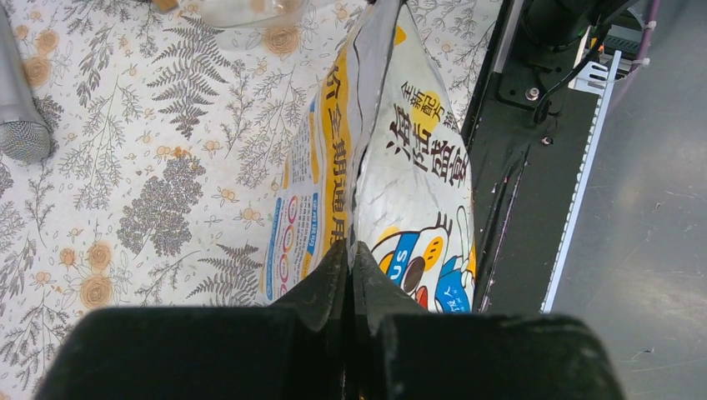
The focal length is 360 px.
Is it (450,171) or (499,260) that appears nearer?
(450,171)

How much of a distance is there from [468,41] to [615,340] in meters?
0.358

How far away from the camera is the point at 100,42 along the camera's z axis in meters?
0.443

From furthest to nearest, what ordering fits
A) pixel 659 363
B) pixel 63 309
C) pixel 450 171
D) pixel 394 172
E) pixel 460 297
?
pixel 63 309 → pixel 659 363 → pixel 460 297 → pixel 450 171 → pixel 394 172

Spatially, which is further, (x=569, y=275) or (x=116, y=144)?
(x=116, y=144)

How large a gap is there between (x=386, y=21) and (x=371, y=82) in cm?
2.5

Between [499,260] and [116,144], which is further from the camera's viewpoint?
[116,144]

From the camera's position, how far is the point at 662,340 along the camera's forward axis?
14.16 inches

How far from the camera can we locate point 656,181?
0.378 metres

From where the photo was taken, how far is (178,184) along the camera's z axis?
0.416m

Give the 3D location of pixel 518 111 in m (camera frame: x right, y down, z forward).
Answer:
(0.182, -0.103, 0.396)

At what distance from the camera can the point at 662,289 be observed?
1.198 ft

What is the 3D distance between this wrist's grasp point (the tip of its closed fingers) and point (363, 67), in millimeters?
78

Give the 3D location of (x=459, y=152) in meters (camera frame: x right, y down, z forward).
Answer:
(0.068, -0.033, 0.231)

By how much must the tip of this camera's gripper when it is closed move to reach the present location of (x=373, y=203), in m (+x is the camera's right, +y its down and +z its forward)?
(0.010, -0.019, 0.017)

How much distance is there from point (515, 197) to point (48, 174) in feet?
1.791

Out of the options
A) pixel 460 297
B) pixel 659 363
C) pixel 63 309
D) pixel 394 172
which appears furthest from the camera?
pixel 63 309

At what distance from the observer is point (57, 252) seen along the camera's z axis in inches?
16.39

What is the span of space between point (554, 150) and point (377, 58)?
0.318 m

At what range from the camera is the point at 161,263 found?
0.407m

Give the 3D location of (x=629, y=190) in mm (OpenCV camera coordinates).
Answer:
(294, -14, 379)

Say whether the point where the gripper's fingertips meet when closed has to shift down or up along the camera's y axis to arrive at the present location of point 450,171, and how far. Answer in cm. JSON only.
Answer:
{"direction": "up", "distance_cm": 3.9}

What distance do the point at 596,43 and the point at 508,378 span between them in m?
0.480

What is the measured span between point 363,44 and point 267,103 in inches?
11.27

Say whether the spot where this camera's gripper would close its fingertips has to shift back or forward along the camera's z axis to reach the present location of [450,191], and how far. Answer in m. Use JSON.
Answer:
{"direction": "forward", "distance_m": 0.080}

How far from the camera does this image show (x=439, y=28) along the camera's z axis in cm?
41.5

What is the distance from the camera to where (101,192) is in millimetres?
421
